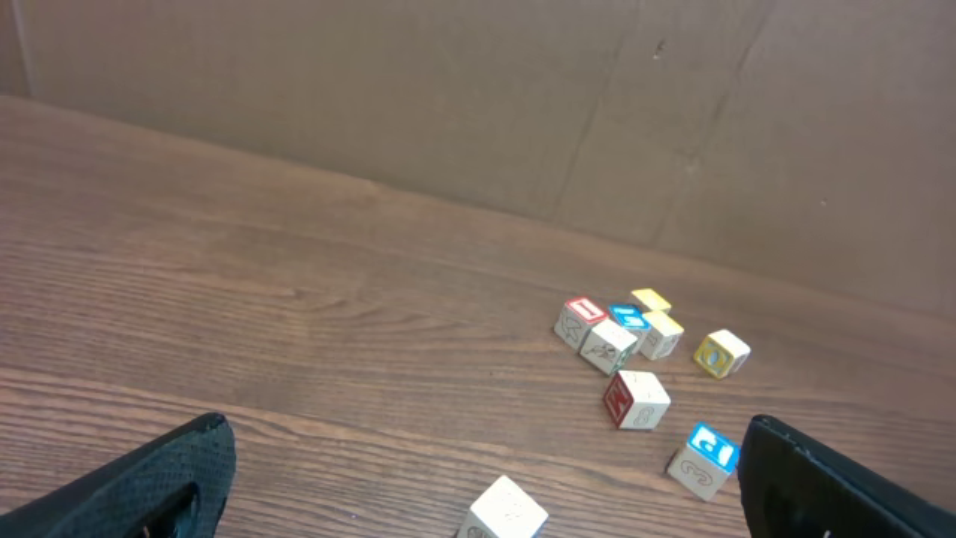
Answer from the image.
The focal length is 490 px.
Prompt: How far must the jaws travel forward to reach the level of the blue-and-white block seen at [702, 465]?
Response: That'd be 0.149 m.

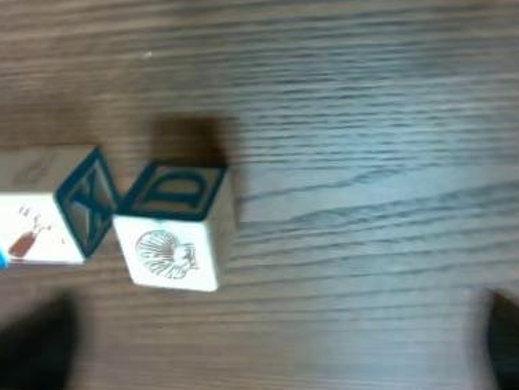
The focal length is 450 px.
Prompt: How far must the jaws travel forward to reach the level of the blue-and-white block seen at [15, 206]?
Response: That'd be 0.047 m.

